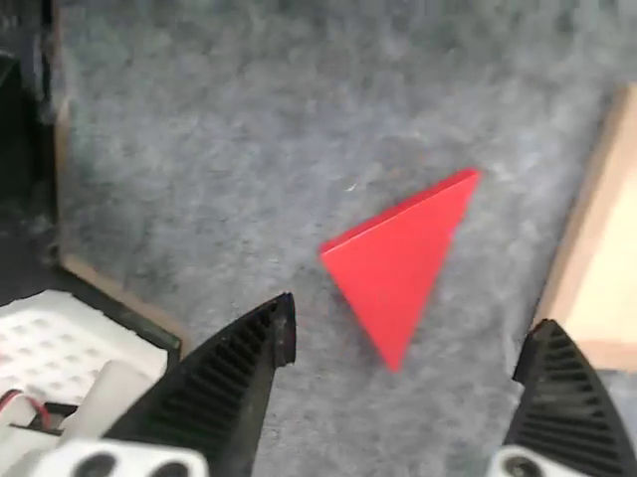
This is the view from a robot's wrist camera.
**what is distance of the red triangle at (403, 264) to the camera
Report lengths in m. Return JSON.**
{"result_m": 0.184}

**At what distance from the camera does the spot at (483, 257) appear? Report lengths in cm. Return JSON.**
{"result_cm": 19.0}

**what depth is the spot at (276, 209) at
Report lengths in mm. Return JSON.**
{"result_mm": 175}

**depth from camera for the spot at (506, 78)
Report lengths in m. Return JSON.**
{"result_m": 0.163}

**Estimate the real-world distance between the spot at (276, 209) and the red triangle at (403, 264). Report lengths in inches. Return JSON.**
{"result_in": 2.2}

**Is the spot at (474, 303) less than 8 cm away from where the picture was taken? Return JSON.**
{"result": false}

